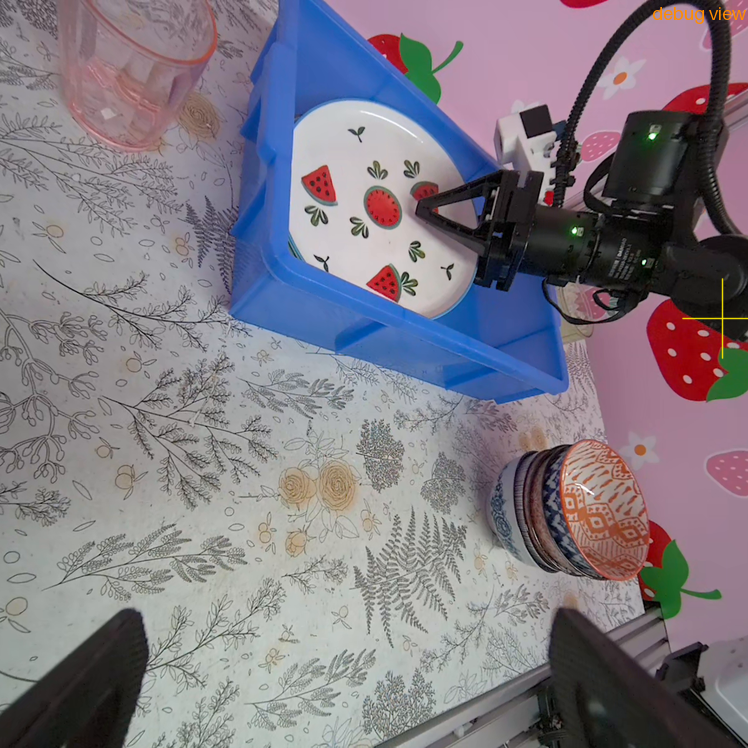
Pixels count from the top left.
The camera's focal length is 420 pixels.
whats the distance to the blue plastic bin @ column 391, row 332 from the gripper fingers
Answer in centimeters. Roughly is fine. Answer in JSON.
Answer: {"estimate_cm": 25}
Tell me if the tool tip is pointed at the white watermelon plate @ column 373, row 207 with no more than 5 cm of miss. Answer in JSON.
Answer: {"estimate": false}
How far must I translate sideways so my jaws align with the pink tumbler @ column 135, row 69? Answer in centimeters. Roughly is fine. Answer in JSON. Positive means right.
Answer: {"right_cm": -12}
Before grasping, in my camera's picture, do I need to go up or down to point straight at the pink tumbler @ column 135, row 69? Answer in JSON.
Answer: {"estimate": "up"}
